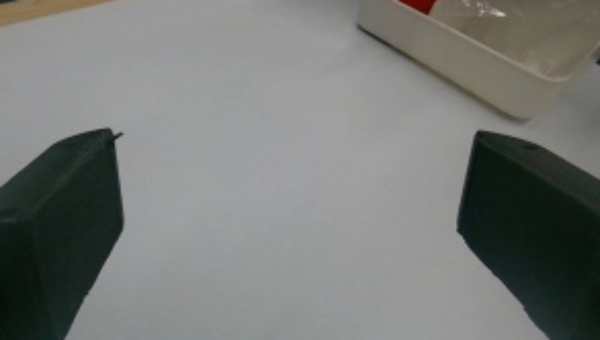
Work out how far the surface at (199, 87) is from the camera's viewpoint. about 36.7 cm
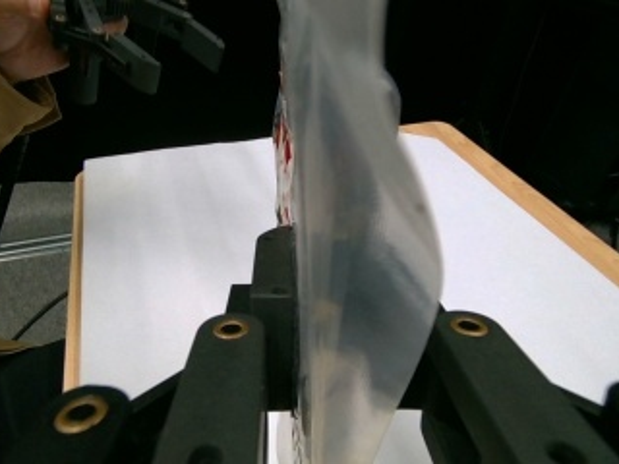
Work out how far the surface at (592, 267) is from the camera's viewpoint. about 45.4 cm
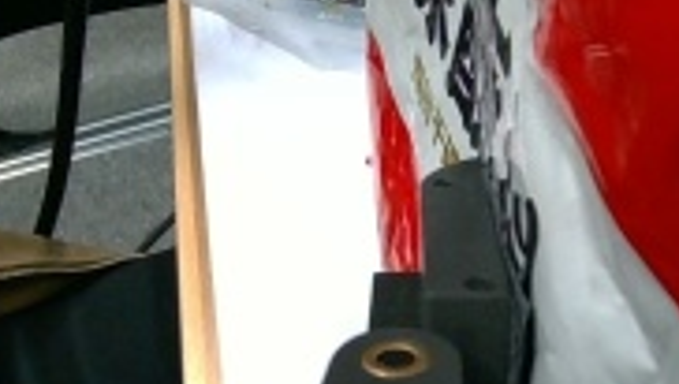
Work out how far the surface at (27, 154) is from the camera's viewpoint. about 144.6 cm
